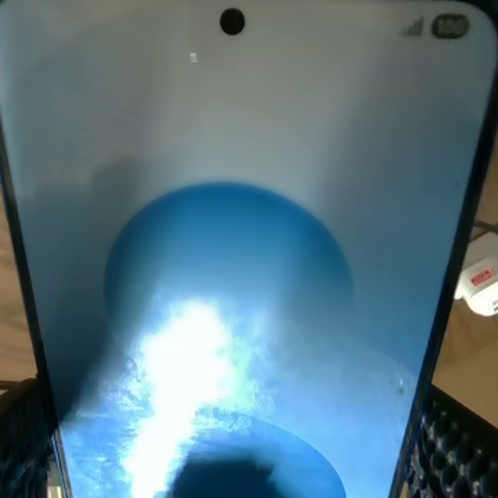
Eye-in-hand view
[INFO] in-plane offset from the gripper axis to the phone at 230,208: 0 mm right / 47 mm up
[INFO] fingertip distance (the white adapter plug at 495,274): 379 mm
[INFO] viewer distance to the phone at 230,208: 71 mm
